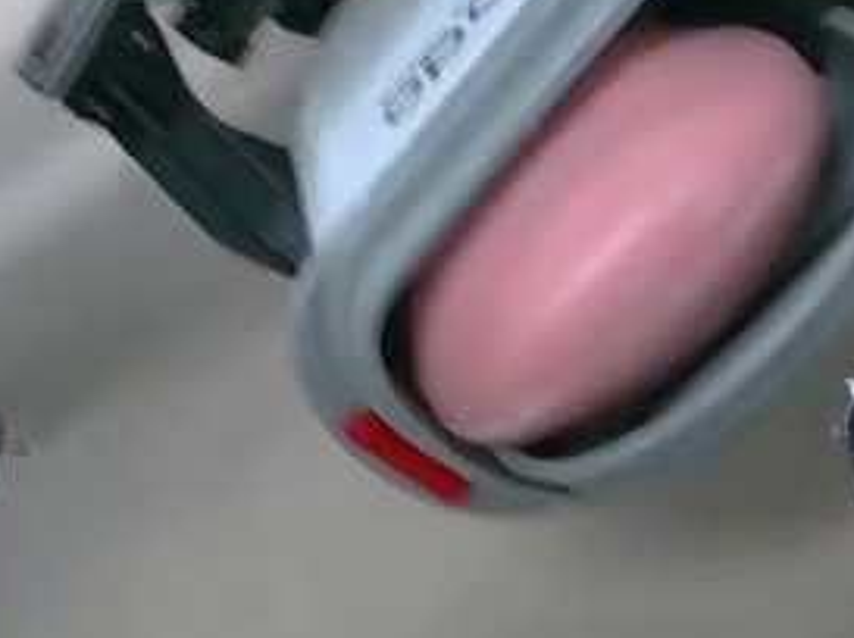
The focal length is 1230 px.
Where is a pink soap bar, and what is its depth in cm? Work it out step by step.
Location: (642, 220)
Opposite edges: (465, 435), (784, 45)
Size in pixels = √((784 − 465)² + (435 − 45)²) = 504 px
Physical size ≈ 4.9 cm
Depth = focal length × physical size / size in pixels = 1230 × 4.9 / 504 = 12.0 cm
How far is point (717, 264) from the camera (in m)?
0.113
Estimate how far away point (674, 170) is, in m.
0.113
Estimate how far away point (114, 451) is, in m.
0.263
